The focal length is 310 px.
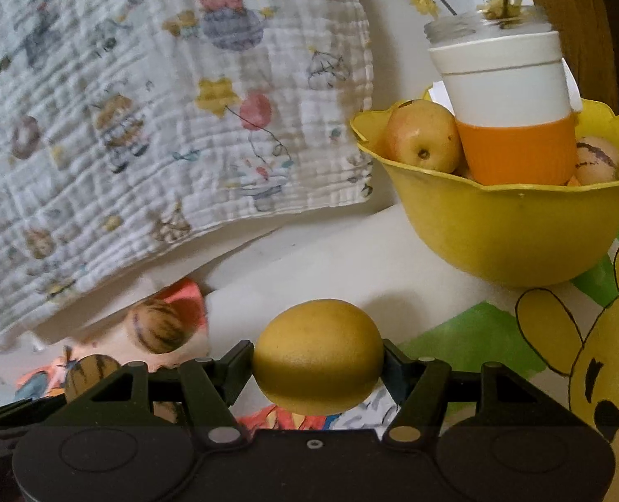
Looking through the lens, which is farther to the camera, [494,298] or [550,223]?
[494,298]

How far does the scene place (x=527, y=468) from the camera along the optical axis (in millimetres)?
35

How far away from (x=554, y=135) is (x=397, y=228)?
16.1 cm

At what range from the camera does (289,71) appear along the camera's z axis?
0.613 feet

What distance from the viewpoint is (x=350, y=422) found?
14.5cm

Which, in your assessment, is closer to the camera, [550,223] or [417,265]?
[550,223]

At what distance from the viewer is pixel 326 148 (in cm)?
22.5

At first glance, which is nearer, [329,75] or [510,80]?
[510,80]

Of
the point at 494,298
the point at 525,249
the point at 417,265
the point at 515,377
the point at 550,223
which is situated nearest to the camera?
the point at 515,377

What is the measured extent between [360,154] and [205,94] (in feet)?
0.418

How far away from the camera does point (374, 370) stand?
0.373 ft

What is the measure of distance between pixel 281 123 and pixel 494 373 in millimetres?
198

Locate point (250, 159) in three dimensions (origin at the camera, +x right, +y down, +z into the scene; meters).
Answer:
(-0.042, -0.067, 0.214)

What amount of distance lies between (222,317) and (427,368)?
0.663 ft

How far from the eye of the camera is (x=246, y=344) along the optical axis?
127 millimetres

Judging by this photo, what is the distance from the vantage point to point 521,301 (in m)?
0.161

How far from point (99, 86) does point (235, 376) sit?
213 millimetres

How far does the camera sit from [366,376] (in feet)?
0.365

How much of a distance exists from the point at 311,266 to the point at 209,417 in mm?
206

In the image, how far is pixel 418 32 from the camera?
0.212 m

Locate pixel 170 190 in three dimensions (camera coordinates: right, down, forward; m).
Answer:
(-0.103, -0.047, 0.211)

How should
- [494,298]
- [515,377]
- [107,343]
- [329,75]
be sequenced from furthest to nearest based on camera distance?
[107,343]
[329,75]
[494,298]
[515,377]

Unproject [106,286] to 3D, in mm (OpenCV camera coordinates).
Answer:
(-187, 29, 237)
